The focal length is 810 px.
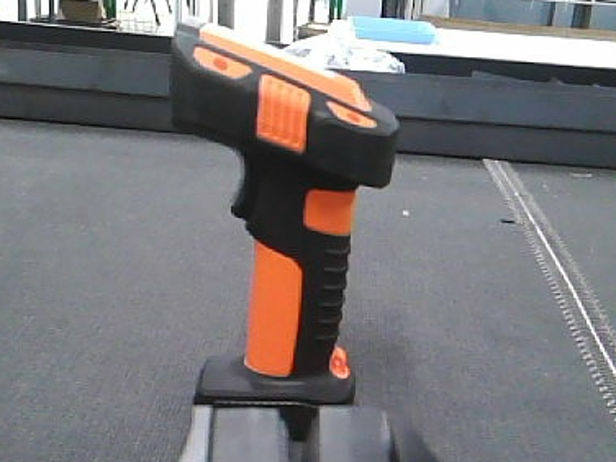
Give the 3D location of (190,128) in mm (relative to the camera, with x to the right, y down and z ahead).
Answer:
(-48, -42, 330)

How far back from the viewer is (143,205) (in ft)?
2.291

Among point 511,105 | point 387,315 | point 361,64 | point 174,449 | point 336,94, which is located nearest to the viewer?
point 336,94

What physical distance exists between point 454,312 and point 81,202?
0.342 metres

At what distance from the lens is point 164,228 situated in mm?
648

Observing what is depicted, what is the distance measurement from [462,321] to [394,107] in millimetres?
424

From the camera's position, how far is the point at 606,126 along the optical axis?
35.14 inches

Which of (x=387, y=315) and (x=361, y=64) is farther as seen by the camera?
(x=361, y=64)

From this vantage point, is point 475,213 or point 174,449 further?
point 475,213

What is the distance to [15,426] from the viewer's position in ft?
1.270

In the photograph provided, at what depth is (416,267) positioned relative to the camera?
1.990 ft

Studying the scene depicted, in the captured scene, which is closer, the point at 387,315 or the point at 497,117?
the point at 387,315

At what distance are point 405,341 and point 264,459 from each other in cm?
40.6

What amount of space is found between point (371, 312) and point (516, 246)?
7.46 inches

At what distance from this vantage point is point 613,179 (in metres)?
0.869

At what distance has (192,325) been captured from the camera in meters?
0.497

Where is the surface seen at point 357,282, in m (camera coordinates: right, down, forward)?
(0.036, 0.037, 0.576)

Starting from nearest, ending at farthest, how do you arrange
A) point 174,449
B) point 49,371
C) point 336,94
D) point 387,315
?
point 336,94
point 174,449
point 49,371
point 387,315

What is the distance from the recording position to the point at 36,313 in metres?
0.497

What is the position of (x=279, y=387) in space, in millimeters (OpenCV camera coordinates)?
(-14, 75, 382)

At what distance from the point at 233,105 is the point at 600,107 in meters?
0.665

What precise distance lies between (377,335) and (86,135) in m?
0.522

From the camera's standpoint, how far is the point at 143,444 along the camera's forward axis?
1.248ft
